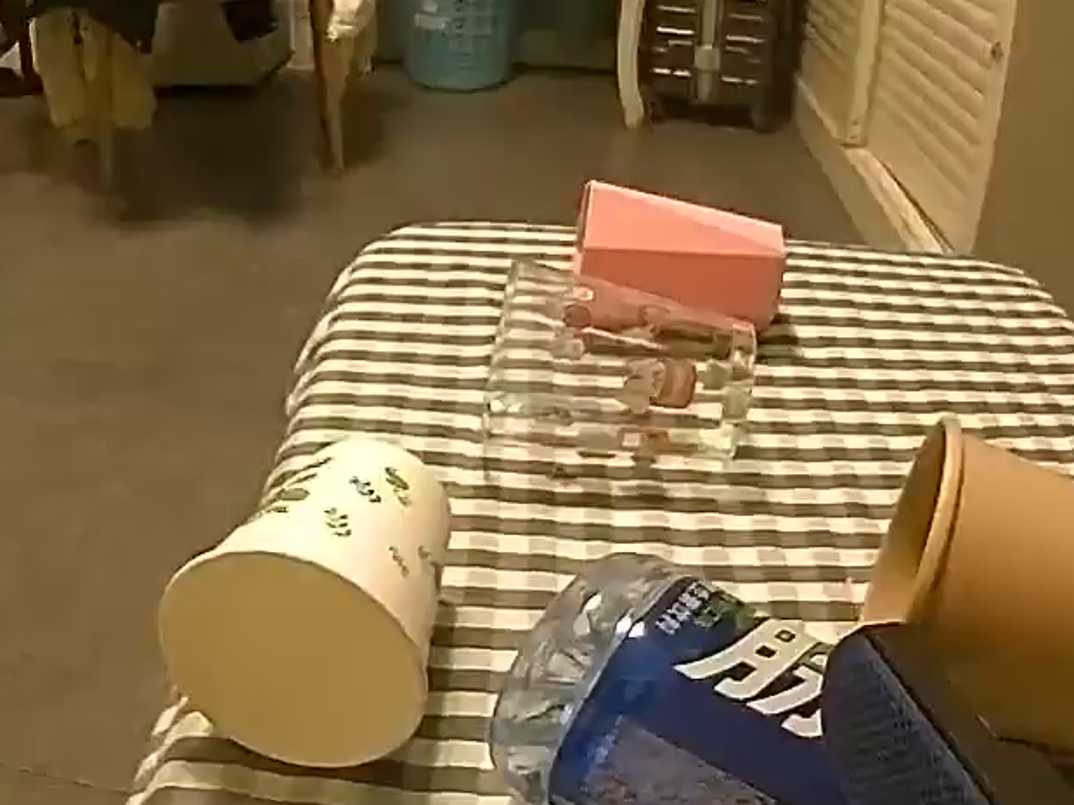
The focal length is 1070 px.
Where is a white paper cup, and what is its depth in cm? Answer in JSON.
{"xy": [300, 627], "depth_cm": 25.5}
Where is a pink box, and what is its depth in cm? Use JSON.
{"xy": [657, 244], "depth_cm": 46.0}
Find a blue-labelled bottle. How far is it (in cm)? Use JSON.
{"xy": [657, 714], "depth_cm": 21.3}
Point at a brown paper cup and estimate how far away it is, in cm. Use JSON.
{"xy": [1050, 596], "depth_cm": 22.8}
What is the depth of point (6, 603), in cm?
102.8
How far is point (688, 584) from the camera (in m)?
0.242
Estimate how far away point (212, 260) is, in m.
1.747
